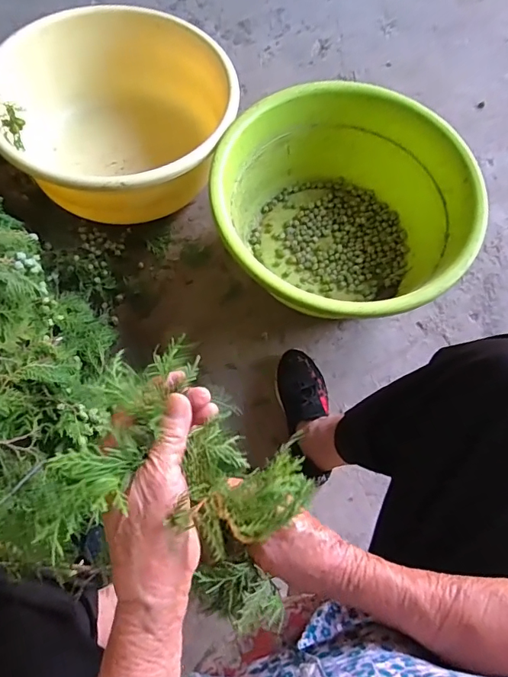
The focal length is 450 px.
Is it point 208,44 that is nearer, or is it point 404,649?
point 404,649

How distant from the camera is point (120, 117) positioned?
91.5cm

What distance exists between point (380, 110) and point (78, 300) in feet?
2.085

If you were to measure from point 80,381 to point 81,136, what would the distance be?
20.61 inches

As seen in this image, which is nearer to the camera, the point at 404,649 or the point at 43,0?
the point at 404,649

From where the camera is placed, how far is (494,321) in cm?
85.9

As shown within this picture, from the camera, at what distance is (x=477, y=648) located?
0.299 meters

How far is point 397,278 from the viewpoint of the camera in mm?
870

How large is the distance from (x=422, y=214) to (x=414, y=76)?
1.445ft

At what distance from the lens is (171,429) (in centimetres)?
27.9

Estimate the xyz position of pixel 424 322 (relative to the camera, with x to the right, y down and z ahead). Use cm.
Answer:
(32.6, -3.0, 86.4)

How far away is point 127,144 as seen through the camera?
0.931m

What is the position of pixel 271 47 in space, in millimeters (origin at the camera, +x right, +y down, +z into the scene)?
(41, -695, 1080)

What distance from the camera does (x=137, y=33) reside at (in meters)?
0.846

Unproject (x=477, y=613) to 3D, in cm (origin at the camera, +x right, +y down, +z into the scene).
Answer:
(15.1, 18.6, 30.5)

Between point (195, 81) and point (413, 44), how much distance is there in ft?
1.905

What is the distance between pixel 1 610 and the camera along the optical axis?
1.165ft

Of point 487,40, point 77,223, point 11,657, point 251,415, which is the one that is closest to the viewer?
point 11,657

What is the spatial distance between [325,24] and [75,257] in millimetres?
854

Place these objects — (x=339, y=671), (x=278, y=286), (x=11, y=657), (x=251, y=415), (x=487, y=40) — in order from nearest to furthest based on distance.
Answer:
(x=339, y=671)
(x=11, y=657)
(x=278, y=286)
(x=251, y=415)
(x=487, y=40)

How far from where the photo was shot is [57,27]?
82.7cm

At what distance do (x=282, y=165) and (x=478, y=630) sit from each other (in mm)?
808

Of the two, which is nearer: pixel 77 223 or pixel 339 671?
pixel 339 671
